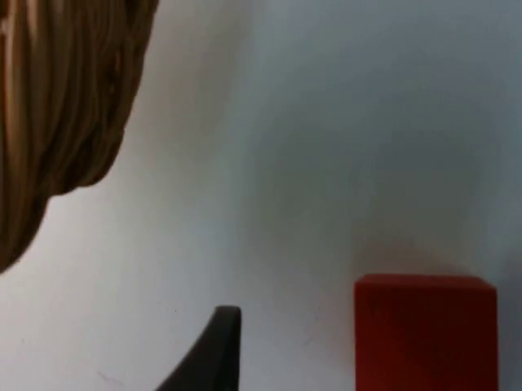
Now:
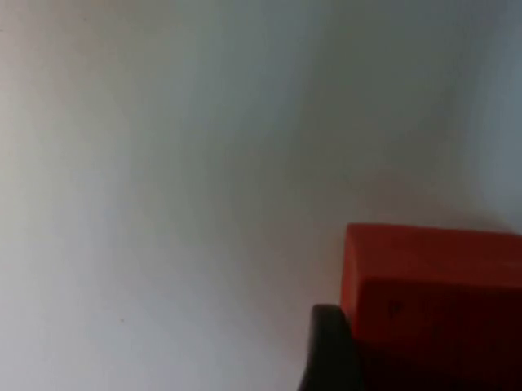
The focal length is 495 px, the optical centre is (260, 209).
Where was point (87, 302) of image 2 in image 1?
[148, 301]
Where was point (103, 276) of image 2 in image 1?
[158, 283]
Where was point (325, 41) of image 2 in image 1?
[278, 142]
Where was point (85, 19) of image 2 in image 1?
[154, 140]
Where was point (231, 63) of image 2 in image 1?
[229, 157]
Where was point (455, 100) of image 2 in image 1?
[349, 167]
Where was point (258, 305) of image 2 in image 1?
[247, 296]
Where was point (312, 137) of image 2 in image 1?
[274, 193]
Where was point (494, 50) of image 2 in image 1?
[367, 139]
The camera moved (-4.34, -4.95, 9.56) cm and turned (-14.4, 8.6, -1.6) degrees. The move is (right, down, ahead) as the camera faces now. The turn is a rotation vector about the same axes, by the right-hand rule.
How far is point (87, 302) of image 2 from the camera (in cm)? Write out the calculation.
Same point in image 1: (148, 301)
Lens distortion: small
Corrected for the turn = (148, 301) rotated by (14.4, -8.6, 1.6) degrees = (68, 172)
Shift in y = 172 - 302 = -130 px
Pixels from centre = 172 - 209 = -37 px
Depth = (focal length · move down - pixels from centre · move ahead) / shift = (495 · (-4.95) - (-37) · 9.56) / (-130) = (-2450.25 - (-353.72)) / (-130) = -2096.53 / (-130) = 16.1 cm
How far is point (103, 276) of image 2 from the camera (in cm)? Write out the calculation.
Same point in image 1: (158, 283)
Lens distortion: small
Corrected for the turn = (158, 283) rotated by (14.4, -8.6, 1.6) degrees = (77, 154)
Shift in y = 154 - 276 = -122 px
Pixels from centre = 154 - 209 = -55 px
Depth = (focal length · move down - pixels from centre · move ahead) / shift = (495 · (-4.95) - (-55) · 9.56) / (-122) = (-2450.25 - (-525.8)) / (-122) = -1924.45 / (-122) = 15.8 cm
